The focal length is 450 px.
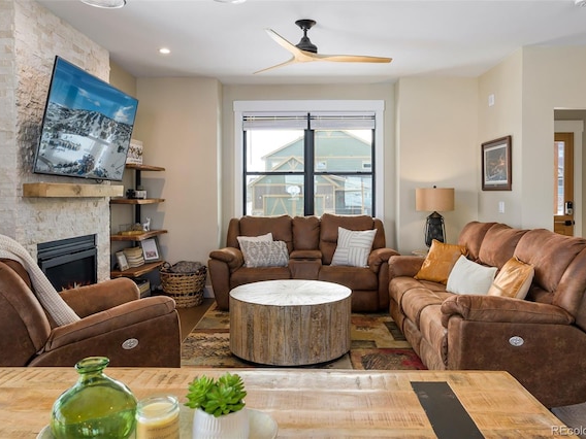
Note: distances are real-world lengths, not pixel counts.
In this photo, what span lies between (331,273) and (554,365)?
2.45 metres

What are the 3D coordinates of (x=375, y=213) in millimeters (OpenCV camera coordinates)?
(1065, -74, 5860)

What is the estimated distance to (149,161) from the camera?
5460 millimetres

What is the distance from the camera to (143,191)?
5094 mm

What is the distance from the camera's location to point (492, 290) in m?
2.97

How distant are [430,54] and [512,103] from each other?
37.3 inches

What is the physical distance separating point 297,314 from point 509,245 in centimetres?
170

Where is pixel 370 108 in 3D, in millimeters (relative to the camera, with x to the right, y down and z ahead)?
(989, -1409, 5727)

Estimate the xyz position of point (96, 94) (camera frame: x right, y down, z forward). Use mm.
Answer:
(-1585, -1011, 3609)

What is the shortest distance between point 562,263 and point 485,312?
0.64m

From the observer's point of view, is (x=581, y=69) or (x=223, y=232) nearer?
(x=581, y=69)

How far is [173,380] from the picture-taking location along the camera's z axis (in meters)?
1.29

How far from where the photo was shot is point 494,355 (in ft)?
8.23

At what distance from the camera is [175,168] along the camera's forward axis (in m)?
5.46

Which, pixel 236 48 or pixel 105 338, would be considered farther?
pixel 236 48

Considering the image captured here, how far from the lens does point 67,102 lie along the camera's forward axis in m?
3.30

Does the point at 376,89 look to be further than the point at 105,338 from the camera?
Yes

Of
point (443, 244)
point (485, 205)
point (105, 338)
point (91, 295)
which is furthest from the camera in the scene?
point (485, 205)

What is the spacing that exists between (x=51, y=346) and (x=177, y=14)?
2.62m

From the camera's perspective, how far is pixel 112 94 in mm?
3853

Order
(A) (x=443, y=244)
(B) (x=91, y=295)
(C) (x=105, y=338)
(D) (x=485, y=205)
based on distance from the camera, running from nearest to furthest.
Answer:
1. (C) (x=105, y=338)
2. (B) (x=91, y=295)
3. (A) (x=443, y=244)
4. (D) (x=485, y=205)

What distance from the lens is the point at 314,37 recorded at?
403 centimetres

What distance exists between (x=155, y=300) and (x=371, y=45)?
124 inches
